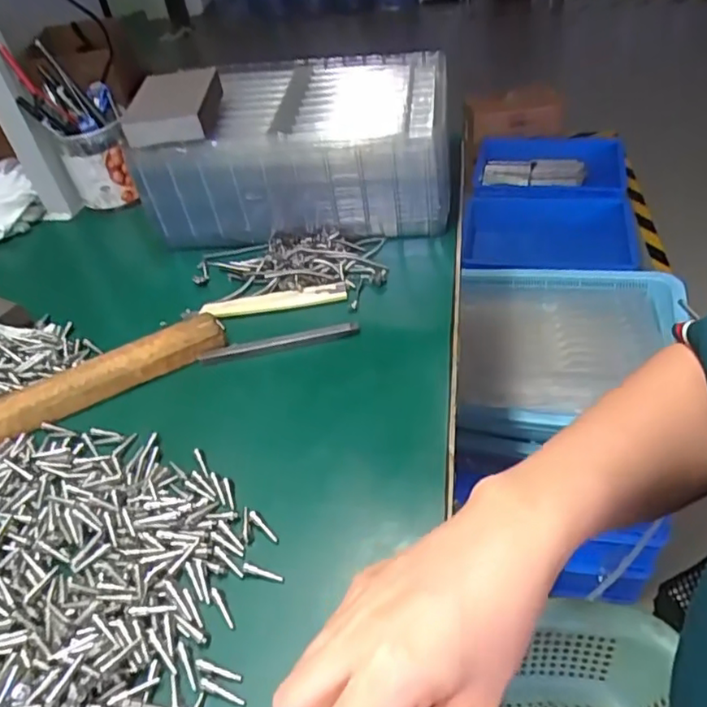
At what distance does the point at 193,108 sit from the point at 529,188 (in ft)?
4.05

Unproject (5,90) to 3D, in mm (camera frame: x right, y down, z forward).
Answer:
(-316, -239, 546)

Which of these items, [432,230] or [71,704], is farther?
[432,230]

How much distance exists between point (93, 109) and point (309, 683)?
58.0 centimetres

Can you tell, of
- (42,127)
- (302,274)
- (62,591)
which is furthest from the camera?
(42,127)

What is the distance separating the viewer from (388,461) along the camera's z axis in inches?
14.82

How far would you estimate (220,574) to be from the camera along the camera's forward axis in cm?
33.3

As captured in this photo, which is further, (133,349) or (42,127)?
(42,127)

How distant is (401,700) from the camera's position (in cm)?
22.3

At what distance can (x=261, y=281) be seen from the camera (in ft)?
1.72

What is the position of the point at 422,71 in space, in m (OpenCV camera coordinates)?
(0.066, -0.269, 0.573)

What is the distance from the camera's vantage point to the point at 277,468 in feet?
1.24

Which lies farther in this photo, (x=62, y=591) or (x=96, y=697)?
(x=62, y=591)

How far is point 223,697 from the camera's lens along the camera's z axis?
0.945ft

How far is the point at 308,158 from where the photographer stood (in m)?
0.49

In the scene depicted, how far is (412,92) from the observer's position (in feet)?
1.73

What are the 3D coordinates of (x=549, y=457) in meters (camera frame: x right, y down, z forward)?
(0.100, 0.053, 0.307)

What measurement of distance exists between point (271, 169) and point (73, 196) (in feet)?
0.84

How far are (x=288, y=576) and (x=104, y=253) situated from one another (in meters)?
0.48

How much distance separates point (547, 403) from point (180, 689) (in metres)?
0.59

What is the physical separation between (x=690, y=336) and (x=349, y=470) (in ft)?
0.69

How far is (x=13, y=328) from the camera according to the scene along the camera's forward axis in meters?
0.50

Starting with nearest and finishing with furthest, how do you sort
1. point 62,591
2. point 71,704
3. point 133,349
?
point 71,704, point 62,591, point 133,349
